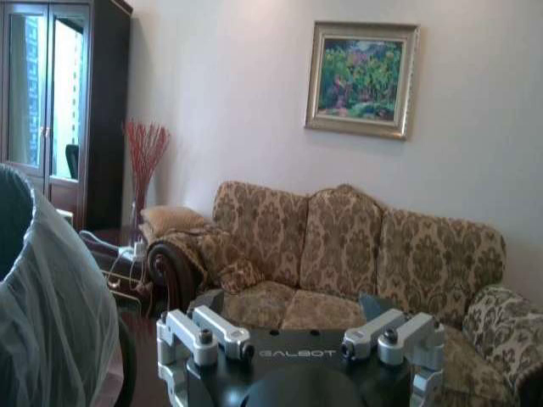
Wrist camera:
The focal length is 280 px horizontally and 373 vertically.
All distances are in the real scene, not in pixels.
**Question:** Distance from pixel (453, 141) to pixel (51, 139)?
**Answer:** 3.395 metres

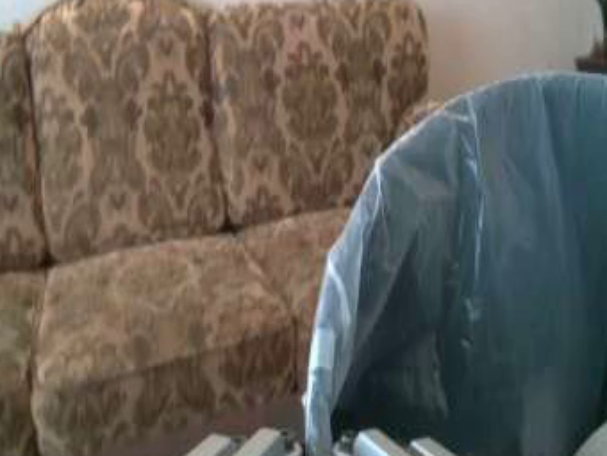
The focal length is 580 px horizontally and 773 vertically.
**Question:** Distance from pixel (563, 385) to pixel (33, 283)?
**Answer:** 1.548 metres

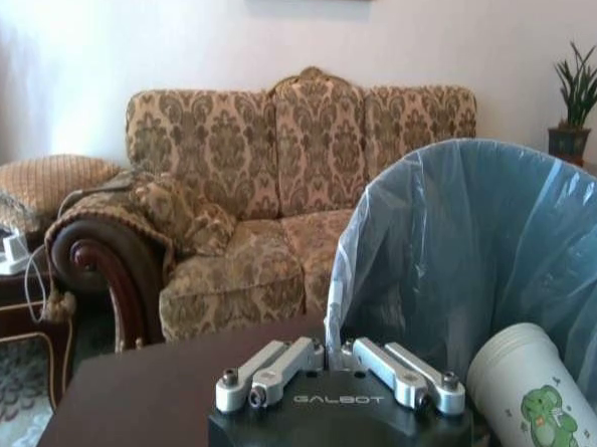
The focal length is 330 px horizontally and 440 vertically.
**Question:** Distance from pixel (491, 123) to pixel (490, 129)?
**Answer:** 0.041 metres

